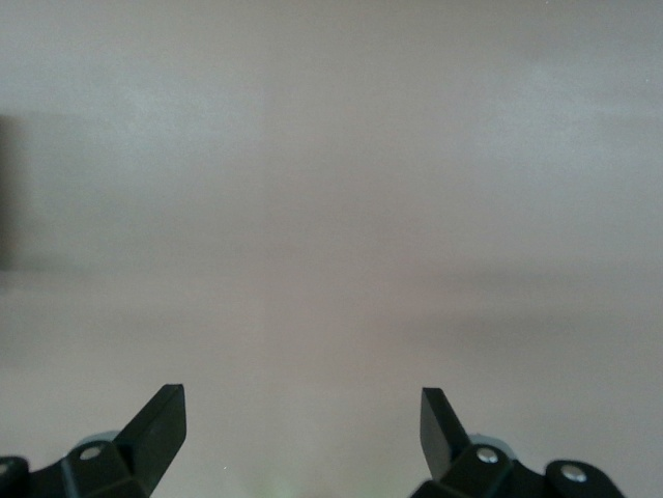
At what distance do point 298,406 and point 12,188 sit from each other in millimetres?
514

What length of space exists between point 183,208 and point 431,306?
38.0 cm

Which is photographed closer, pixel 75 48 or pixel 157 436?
pixel 157 436

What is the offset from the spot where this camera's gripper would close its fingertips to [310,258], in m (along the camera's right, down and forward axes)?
(-0.023, -0.048, 0.409)

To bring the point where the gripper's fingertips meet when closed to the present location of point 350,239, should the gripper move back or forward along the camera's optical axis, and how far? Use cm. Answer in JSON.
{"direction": "forward", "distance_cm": 40.4}

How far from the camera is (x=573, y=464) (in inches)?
3.86

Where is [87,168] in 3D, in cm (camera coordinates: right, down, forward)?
(-34.1, -11.3, 55.0)

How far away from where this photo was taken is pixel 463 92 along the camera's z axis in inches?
21.07

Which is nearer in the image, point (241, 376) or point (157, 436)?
point (157, 436)

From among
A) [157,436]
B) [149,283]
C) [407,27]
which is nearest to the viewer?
[157,436]

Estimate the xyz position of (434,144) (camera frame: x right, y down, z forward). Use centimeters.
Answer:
(13.7, -14.4, 54.7)

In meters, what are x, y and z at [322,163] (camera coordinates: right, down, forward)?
(-0.016, -0.119, 0.550)

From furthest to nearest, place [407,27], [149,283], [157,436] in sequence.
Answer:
[149,283] > [407,27] > [157,436]

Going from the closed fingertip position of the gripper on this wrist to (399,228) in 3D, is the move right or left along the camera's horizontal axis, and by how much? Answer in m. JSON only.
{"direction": "right", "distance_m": 0.103}

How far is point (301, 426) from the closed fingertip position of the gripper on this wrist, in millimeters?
502

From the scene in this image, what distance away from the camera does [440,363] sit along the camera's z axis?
0.60 m

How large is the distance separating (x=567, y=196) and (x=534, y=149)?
0.270 ft

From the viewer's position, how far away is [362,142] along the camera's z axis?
0.55 m

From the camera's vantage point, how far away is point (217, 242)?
568mm

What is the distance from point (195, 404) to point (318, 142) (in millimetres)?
432

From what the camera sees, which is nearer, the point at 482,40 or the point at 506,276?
the point at 482,40

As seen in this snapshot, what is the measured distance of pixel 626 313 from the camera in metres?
0.59

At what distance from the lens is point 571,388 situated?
608 mm

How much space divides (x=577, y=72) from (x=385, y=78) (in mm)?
257

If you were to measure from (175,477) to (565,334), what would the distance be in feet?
2.11

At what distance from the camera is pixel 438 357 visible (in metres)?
0.60

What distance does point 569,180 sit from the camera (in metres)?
0.56
